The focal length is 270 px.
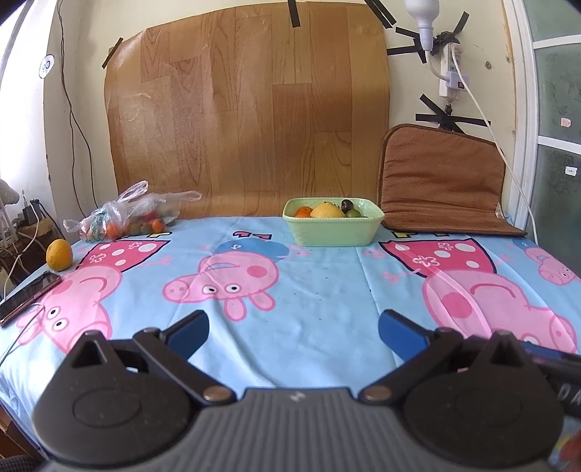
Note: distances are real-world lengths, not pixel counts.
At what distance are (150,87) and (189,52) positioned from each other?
138 millimetres

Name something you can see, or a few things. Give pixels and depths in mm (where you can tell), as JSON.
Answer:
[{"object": "phone", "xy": [28, 295]}, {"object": "cloth", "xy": [319, 283], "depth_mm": 345}]

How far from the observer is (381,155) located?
593mm

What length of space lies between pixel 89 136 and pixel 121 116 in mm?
152

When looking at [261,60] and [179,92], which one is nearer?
[261,60]

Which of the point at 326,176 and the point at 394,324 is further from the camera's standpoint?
the point at 326,176

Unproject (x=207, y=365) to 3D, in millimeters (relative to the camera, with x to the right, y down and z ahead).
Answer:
(-82, 105, 221)

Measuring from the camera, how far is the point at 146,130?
1.924ft

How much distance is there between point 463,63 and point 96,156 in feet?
3.477

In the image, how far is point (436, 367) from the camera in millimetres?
67

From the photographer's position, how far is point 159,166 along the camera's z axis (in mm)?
634

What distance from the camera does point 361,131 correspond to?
1.865 feet

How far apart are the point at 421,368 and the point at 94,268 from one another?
0.511m

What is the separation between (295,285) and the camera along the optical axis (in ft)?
1.123

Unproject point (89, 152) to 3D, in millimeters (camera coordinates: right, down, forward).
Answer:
(-637, -300, 610)

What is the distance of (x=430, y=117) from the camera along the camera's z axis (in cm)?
54.3

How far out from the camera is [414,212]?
1.957 ft

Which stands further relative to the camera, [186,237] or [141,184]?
[141,184]
